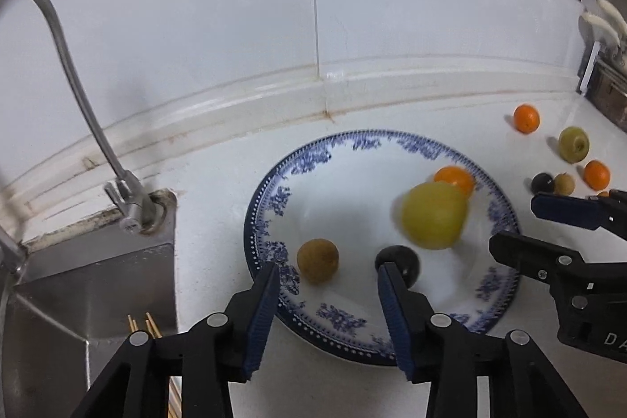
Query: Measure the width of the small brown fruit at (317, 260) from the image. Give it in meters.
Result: around 0.026 meters
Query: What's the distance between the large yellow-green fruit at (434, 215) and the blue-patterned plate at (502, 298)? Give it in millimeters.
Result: around 77 millimeters
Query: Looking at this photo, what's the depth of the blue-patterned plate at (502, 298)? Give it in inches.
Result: around 5.9 inches
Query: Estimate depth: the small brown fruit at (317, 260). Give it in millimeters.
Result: around 167 millimeters
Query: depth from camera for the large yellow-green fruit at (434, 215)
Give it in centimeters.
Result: around 16.1 centimeters
